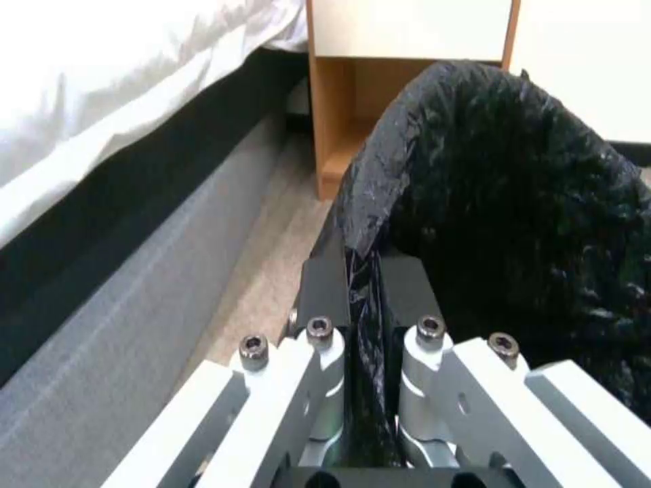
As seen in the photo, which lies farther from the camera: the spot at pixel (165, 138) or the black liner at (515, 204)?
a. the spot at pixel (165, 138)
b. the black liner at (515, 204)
a. the spot at pixel (165, 138)
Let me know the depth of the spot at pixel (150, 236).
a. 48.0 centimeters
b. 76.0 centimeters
a. 48.0 centimeters
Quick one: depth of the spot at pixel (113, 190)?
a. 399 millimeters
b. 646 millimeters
a. 399 millimeters
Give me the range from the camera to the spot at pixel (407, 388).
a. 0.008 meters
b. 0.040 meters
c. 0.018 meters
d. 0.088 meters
d. 0.088 meters
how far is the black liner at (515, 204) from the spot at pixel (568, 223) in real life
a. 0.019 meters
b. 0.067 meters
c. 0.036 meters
c. 0.036 meters
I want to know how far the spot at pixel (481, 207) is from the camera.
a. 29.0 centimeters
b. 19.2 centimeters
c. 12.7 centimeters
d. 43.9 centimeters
b. 19.2 centimeters
